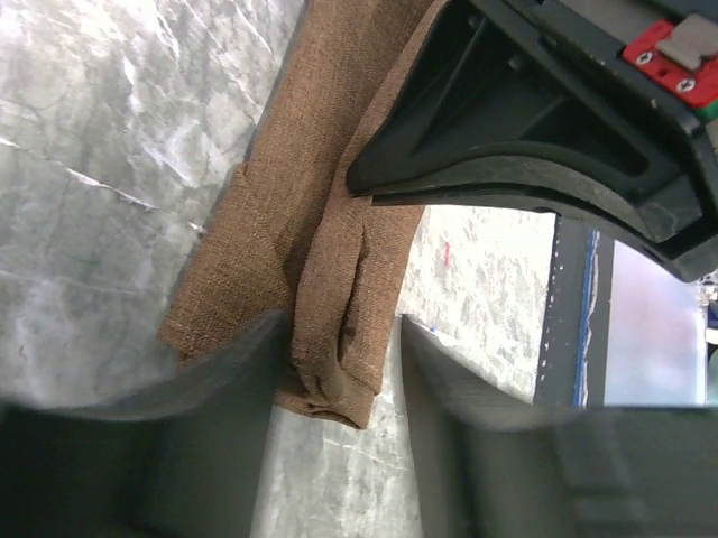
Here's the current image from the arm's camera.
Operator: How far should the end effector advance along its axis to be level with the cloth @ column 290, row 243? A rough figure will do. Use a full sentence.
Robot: The approach-axis offset between the TCP and the cloth is 4 cm.
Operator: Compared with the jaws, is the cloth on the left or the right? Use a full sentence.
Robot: The cloth lies to the gripper's left.
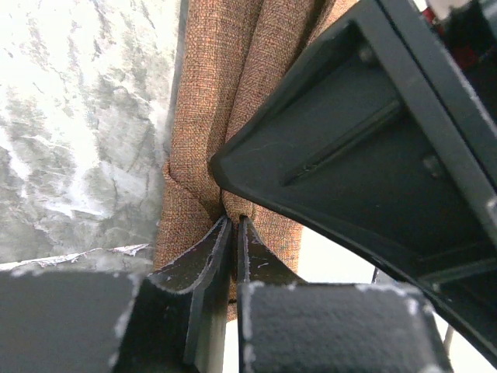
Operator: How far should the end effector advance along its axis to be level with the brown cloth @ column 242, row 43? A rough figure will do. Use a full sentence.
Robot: The approach-axis offset between the TCP and the brown cloth is 4 cm.
